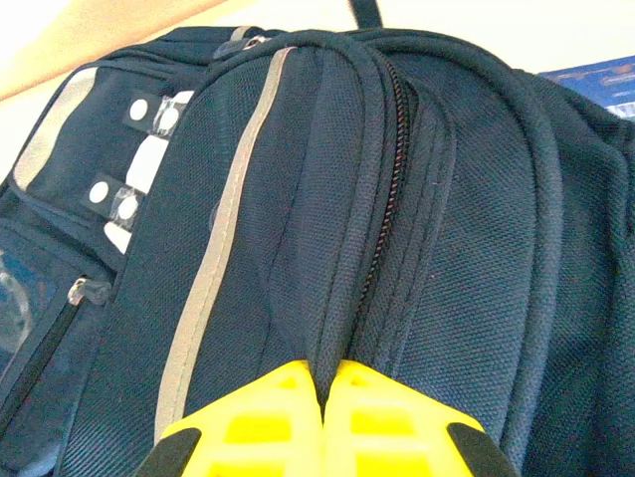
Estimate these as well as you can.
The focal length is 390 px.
Pixel (x=214, y=436) is how far from the camera in cm? No need to be exact. Reply in plain English. That's 6 centimeters.
Please determine how far apart pixel (x=526, y=409) and pixel (x=214, y=436) are. [cm] No need to be exact. Reply in plain English. 7 centimeters or so.
Which one is deeper in the image, pixel (x=419, y=26) or pixel (x=391, y=414)? Reply in plain English. I think pixel (x=419, y=26).
What's the depth of pixel (x=280, y=396) in this frame in cm? No need to be exact. Reply in plain English. Roughly 7 centimeters.
Give me the range from the camera to pixel (x=250, y=387). [cm] No need to be exact. Reply in plain English. Looks like 8 centimeters.
